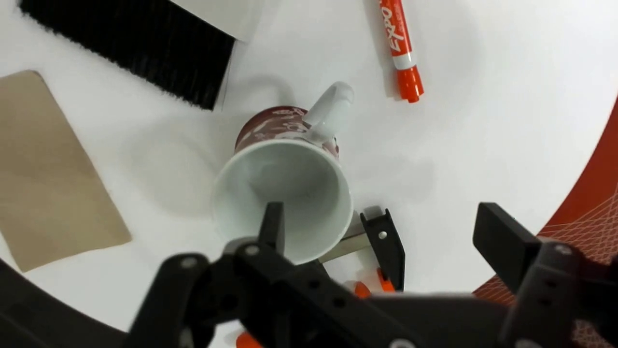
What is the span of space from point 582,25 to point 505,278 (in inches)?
10.11

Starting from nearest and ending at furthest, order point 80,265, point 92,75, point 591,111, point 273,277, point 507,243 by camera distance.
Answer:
point 273,277 → point 507,243 → point 92,75 → point 591,111 → point 80,265

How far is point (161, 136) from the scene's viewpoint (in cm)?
29.6

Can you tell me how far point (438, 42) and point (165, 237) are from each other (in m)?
0.29

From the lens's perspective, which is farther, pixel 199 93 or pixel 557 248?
pixel 199 93

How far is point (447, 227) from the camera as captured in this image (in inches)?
13.86

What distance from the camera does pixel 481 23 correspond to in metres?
0.28

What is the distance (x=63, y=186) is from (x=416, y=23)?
1.058 feet

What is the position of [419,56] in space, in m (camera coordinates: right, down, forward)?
(0.087, -0.095, 0.282)

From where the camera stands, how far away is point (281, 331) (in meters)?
0.10

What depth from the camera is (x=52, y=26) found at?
0.26 meters

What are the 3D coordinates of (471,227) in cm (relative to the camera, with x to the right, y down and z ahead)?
(16.0, 5.2, 35.3)

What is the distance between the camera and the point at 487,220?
0.485 feet

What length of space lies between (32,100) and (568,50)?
1.400 ft

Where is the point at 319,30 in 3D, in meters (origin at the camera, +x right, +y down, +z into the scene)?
(0.007, -0.110, 0.269)

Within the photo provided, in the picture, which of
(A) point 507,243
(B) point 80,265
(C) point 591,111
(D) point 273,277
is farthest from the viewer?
(B) point 80,265

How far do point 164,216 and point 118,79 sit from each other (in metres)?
0.12

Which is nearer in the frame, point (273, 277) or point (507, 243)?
point (273, 277)

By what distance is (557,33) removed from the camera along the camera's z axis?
0.922 feet

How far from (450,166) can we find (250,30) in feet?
0.69

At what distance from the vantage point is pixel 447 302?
9.4cm

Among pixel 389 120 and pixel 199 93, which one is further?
pixel 389 120

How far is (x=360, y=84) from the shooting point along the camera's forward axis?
28.9cm
